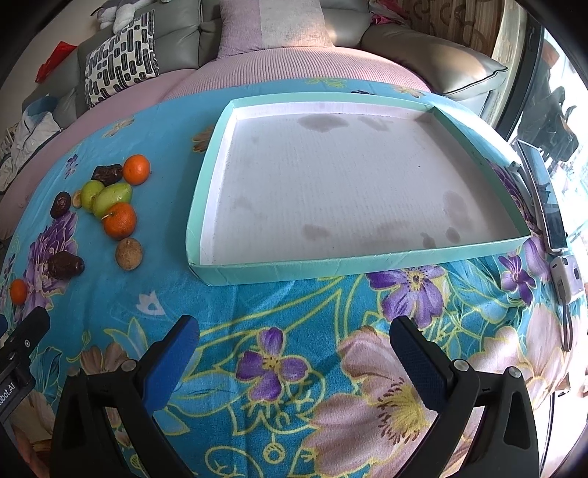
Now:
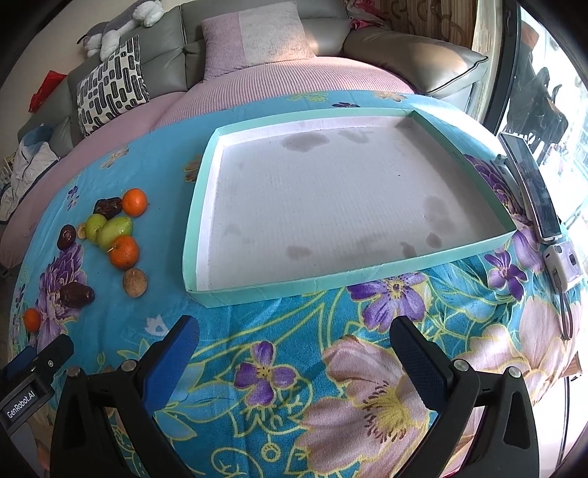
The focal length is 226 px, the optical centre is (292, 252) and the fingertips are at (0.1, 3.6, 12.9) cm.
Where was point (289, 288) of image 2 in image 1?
[308, 269]
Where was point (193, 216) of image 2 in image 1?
[200, 187]
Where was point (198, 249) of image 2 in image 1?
[204, 221]
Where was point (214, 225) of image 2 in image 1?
[222, 197]
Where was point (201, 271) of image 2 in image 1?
[205, 245]
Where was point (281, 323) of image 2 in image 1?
[293, 308]
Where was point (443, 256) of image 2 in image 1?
[461, 251]
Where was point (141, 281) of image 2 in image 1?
[136, 253]
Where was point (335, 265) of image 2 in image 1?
[354, 249]
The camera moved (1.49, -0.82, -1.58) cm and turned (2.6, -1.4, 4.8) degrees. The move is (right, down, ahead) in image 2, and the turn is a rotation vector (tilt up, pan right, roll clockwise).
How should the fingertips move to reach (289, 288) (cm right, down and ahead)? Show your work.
In image 1: (308, 269)
Lens distortion: small
Without the rotation = (308, 269) rotated by (-2.6, 1.4, -4.8) degrees = (315, 278)
Disparity in x = 315 - 289 = 26 px
Pixels from centre = 315 - 292 = 23 px
Depth = (focal length × move right - pixels from centre × move ahead) / disparity = (226 × 1.49 - 23 × (-1.58)) / 26 = (336.74 - (-36.34)) / 26 = 373.08 / 26 = 14.3 cm
Right of the camera = (x - centre x) × depth / focal length = (289 - 292) × 14.3 / 226 = -0.2 cm
Down from the camera = (y - centre y) × depth / focal length = (288 - 252) × 14.3 / 226 = 2.3 cm
Offset = (right, down, depth) - fingertips = (-0.2, 2.3, 14.3) - (0.1, 3.6, 12.9) = (-0.3, -1.3, 1.4) cm
Between the fingers? no
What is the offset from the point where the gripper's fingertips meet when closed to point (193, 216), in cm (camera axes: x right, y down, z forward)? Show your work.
In image 1: (200, 187)
Lens distortion: too large to triangulate
Estimated depth ≈ 17.5 cm
Right of the camera ≈ -8.4 cm
Down from the camera ≈ -3.0 cm
Offset = (right, down, depth) - fingertips = (-8.4, -3.0, 17.5) - (0.1, 3.6, 12.9) = (-8.5, -6.6, 4.6) cm
Between the fingers? no
